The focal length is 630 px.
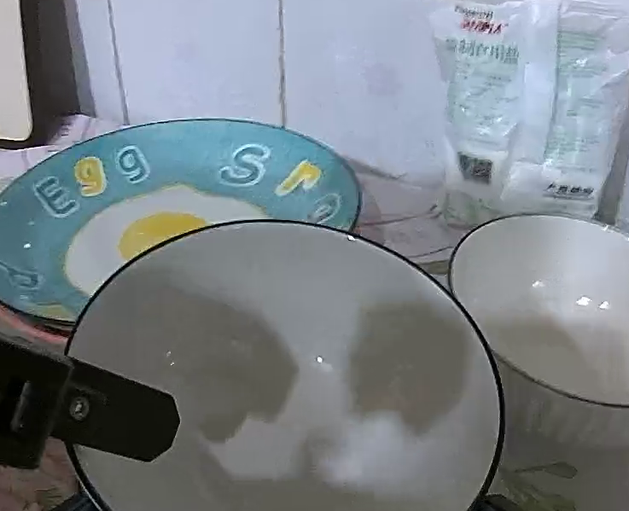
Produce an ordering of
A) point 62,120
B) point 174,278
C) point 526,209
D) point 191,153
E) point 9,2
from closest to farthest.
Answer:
point 174,278
point 526,209
point 191,153
point 9,2
point 62,120

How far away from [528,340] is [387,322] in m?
0.147

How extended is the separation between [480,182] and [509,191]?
17 millimetres

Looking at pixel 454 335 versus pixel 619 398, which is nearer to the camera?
pixel 454 335

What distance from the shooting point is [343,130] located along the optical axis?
44.1cm

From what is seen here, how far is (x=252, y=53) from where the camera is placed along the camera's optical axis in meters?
0.439

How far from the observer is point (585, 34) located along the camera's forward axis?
310 mm

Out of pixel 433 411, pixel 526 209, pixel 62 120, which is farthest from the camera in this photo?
pixel 62 120

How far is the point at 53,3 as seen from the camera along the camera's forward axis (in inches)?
18.99

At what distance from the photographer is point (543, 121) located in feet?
1.086

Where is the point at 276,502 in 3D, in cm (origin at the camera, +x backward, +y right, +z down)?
(-14.6, -0.9, 6.0)

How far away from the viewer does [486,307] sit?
0.269 metres

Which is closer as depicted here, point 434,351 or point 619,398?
point 434,351

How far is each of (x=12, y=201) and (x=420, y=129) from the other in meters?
0.257

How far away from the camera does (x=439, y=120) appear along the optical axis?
1.321 feet

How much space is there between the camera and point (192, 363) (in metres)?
0.170

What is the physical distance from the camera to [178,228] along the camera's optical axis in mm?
340

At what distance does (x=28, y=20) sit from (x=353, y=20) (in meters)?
0.258

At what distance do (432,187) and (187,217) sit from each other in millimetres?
168

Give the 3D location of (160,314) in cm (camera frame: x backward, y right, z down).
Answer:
(-17.0, -4.2, 1.6)

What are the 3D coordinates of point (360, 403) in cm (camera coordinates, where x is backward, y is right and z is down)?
(-16.3, 1.2, 3.8)

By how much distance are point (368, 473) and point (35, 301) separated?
0.638 feet

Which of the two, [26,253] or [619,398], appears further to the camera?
[26,253]
